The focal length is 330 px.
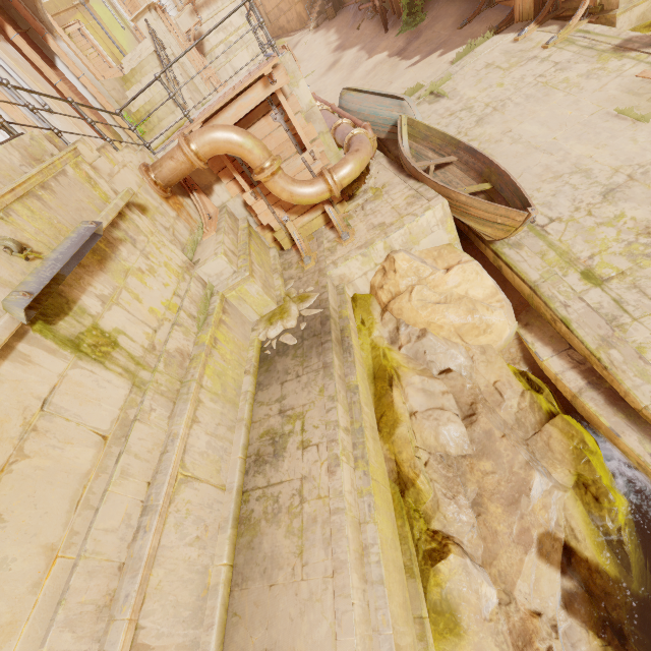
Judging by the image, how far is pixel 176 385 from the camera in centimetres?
472

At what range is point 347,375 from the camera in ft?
18.1

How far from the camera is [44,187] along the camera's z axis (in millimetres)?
4152

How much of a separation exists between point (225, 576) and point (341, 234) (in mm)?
6423

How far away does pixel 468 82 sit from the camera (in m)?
10.2

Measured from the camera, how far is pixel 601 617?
4219mm

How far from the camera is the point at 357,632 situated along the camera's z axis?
3.08 metres

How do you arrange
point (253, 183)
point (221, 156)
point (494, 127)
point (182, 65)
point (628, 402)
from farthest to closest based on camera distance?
point (182, 65) > point (494, 127) > point (253, 183) > point (221, 156) > point (628, 402)

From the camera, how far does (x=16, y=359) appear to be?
3.20 metres

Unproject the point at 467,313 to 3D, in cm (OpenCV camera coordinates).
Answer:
(271, -22, 622)

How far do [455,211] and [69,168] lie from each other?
6811mm

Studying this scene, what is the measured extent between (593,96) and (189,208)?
989 cm

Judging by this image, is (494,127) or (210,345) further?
(494,127)

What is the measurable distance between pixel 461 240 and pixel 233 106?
5.84 m

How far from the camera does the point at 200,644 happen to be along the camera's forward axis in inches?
137

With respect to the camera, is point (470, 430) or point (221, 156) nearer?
point (470, 430)

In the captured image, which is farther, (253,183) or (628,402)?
(253,183)

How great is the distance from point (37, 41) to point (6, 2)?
87 centimetres

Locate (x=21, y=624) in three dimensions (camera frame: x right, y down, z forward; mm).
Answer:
(-2398, 2357, 2570)

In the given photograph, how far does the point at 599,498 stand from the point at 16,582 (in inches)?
269

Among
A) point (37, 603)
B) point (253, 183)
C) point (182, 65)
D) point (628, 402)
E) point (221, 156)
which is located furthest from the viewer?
point (182, 65)

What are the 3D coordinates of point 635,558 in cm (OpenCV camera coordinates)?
(427, 322, 449)

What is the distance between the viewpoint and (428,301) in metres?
6.47
